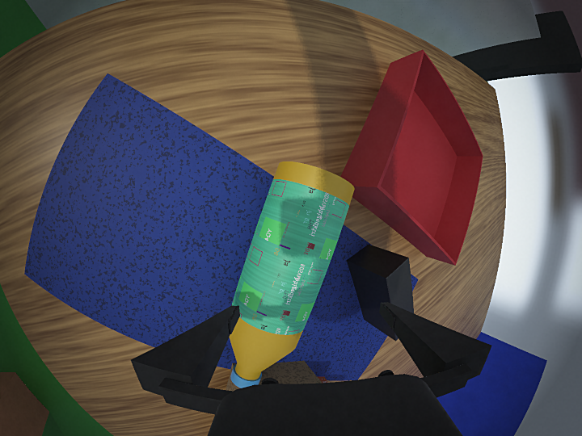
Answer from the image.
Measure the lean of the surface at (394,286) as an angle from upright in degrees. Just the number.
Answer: 90
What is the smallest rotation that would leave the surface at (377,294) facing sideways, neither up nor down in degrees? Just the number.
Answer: 0
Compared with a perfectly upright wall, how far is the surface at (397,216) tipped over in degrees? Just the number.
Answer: 0
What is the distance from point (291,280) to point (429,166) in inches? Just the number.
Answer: 11.9
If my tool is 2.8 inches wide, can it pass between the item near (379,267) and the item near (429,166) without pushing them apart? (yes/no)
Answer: no
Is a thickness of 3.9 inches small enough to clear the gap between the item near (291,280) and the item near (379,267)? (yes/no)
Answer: no
